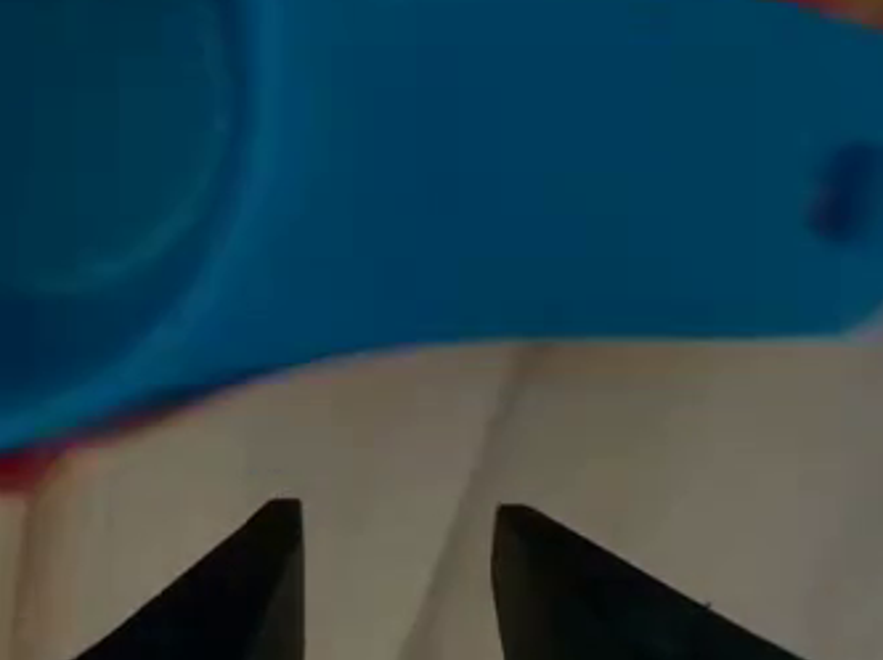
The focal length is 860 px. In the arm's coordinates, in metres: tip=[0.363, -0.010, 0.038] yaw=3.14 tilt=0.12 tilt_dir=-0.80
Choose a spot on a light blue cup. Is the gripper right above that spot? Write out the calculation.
Light blue cup: pixel (80, 152)
Where the gripper would land: (417, 438)
Error right in the image ≈ -0.044 m
Error up in the image ≈ 0.050 m
Image right, in the arm's axes = (cos(yaw), sin(yaw)) = (cos(3.14), sin(3.14)) = (-1.000, 0.002)
Image up, in the arm's axes = (-sin(yaw), cos(yaw)) = (-0.002, -1.000)
Move = error right × image right + error up × image up = -0.044 × (-1.000, 0.002) + 0.050 × (-0.002, -1.000) = (0.044, -0.050) m
New position = tip + move = (0.363, -0.010) + (0.044, -0.050) = (0.407, -0.060) m
Distance to move = √(0.044² + (-0.050)²) = 0.067 m
Lined up (within 0.02 m)? 0.067 ≥ 0.02, so no
